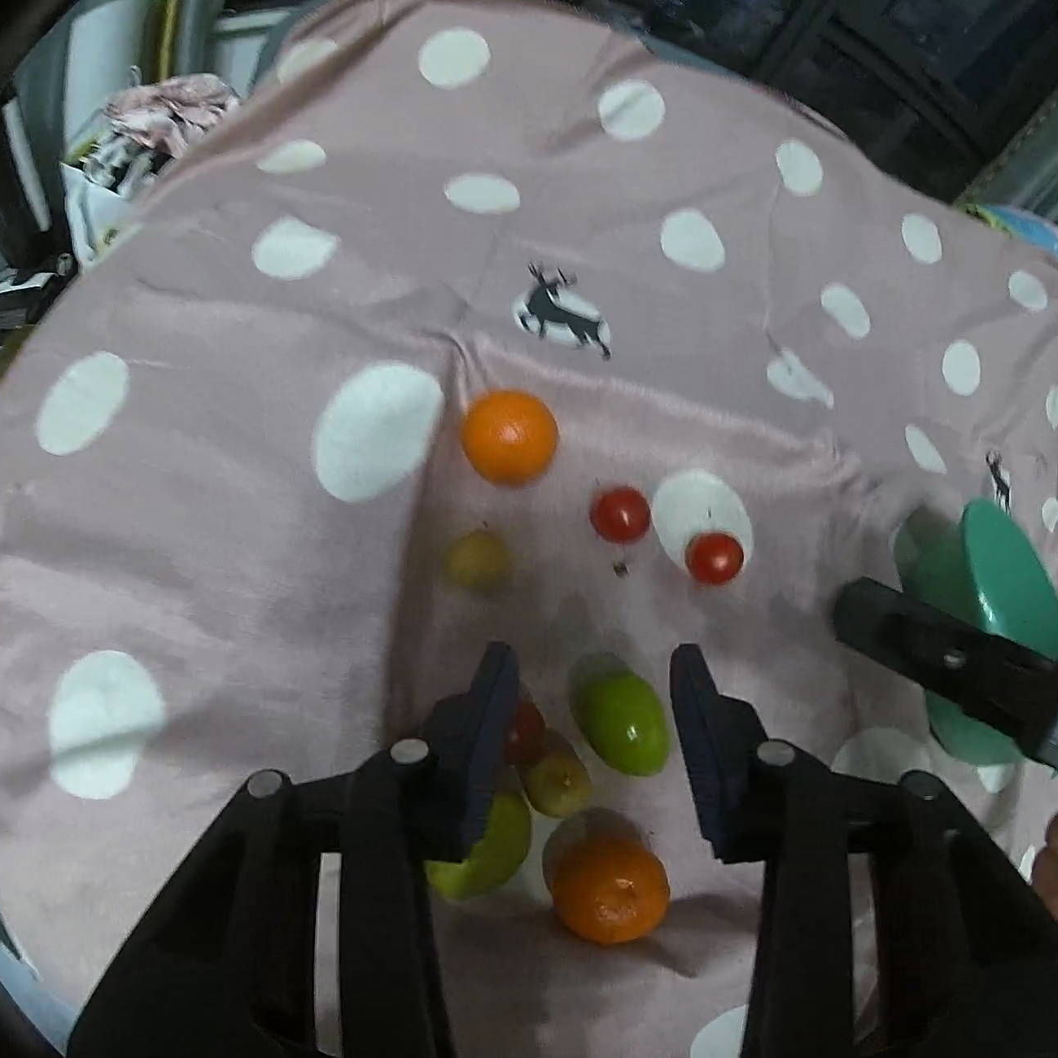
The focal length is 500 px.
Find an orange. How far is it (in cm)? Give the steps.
Position in the image: (508, 435)
Edge pixels: (461, 438), (557, 438)
Size in pixels = 557 - 461 = 96 px
True size ~ 4.3 cm
Depth = focal length * true size / size in pixels = 500 * 4.3 / 96 = 22.4 cm
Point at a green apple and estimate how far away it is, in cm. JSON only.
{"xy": [494, 861], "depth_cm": 13.3}
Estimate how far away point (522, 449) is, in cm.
21.5
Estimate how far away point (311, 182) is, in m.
0.293
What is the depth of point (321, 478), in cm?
19.7
